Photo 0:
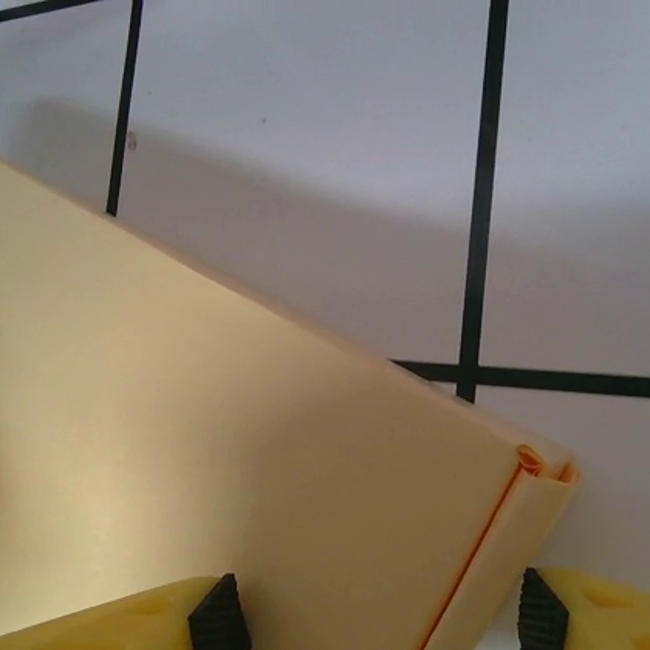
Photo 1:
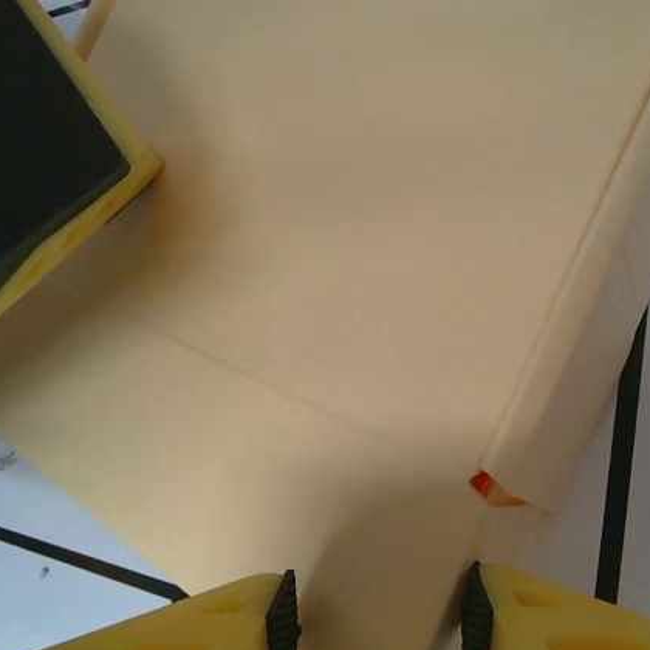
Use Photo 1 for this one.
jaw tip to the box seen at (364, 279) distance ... 53 mm
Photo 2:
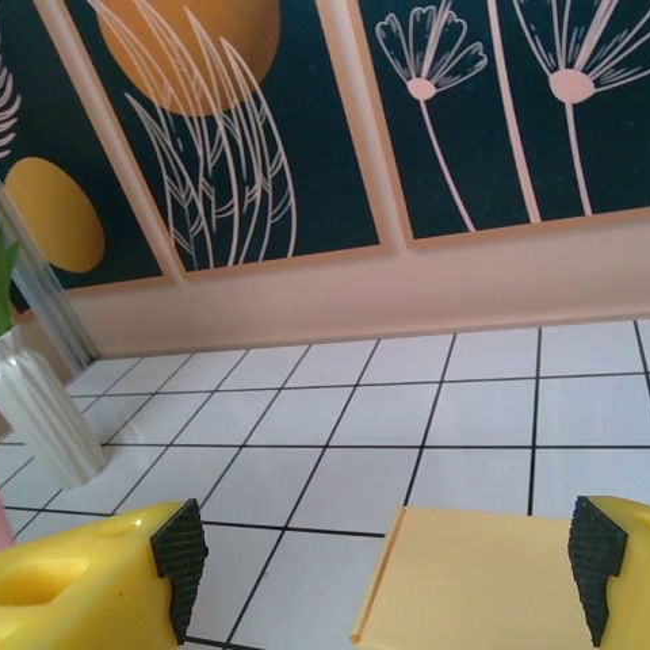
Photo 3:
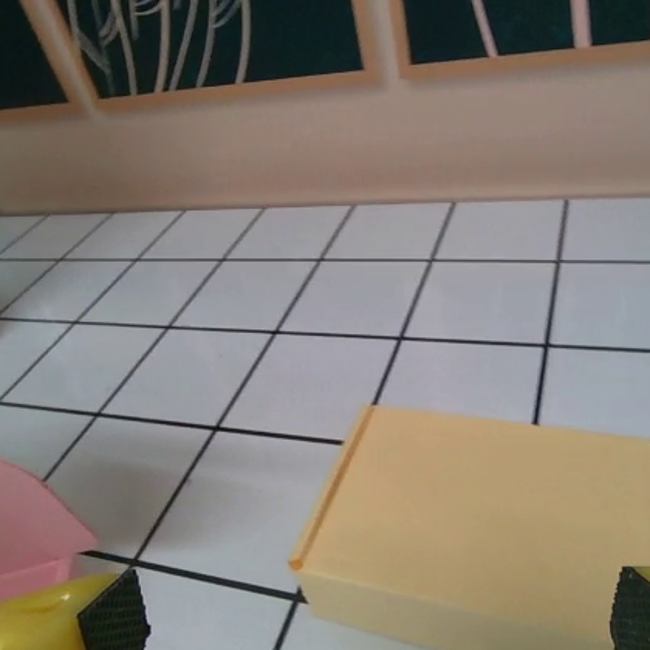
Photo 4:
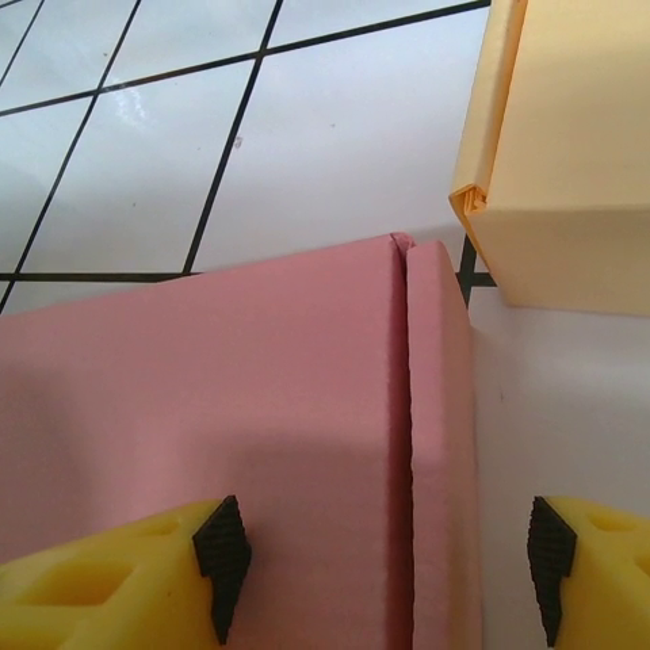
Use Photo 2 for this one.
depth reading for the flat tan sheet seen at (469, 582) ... 318 mm
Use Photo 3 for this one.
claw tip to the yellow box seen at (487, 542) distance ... 173 mm
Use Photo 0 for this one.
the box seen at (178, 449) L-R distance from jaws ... left 34 mm
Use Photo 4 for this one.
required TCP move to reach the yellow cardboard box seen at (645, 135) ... right 43 mm, up 62 mm and forward 26 mm
